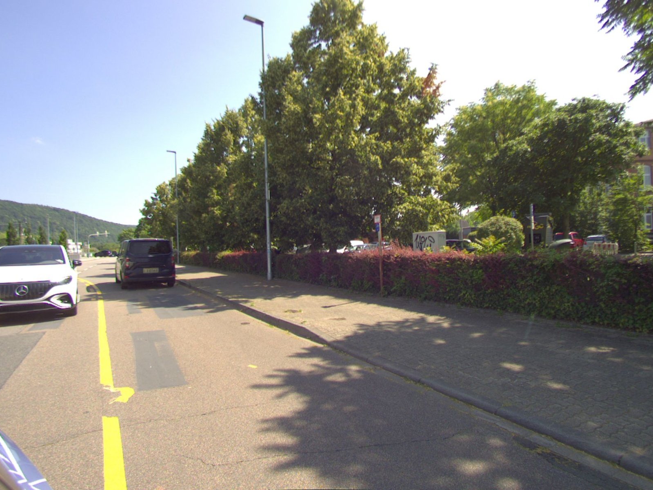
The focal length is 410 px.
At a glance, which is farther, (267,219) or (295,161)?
(267,219)

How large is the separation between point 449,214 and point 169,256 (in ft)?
34.3

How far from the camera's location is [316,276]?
13365mm

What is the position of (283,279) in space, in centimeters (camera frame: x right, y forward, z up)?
(-165, 1567, -127)

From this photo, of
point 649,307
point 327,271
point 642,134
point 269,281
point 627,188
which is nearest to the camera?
point 649,307

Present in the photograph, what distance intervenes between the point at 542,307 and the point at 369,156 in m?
7.70

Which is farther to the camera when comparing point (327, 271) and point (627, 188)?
point (627, 188)

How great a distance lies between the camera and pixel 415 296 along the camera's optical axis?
9.41 meters

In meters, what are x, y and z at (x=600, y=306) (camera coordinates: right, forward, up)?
(4.11, 6.10, -0.90)

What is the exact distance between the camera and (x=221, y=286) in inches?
606

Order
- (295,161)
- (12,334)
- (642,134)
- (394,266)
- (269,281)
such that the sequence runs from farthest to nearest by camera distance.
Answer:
(642,134) → (269,281) → (295,161) → (394,266) → (12,334)

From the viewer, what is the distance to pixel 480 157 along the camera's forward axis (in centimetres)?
2392

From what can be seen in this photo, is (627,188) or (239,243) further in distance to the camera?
(627,188)

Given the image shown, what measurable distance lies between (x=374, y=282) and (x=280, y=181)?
201 inches

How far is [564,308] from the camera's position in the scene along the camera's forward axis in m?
6.55

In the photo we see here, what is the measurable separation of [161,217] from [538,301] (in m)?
52.7

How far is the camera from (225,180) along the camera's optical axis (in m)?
26.6

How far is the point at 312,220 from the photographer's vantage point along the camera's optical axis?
13438 mm

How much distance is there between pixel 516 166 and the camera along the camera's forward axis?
2164 cm

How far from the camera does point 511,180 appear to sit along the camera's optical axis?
21.7 meters

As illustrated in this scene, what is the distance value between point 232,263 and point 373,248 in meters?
12.1

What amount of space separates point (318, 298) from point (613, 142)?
16.4 metres

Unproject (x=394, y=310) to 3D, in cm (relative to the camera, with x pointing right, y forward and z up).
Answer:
(141, 855, -134)
